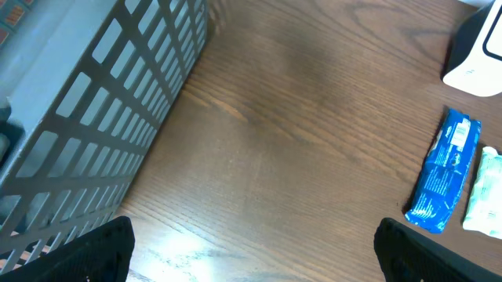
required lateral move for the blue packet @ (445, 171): Right.
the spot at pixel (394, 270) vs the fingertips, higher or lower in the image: Lower.
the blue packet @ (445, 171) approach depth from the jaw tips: 24.7 cm.
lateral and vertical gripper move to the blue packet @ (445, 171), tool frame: Right 28.6 cm, down 13.2 cm.
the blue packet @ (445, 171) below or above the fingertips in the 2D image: Above.
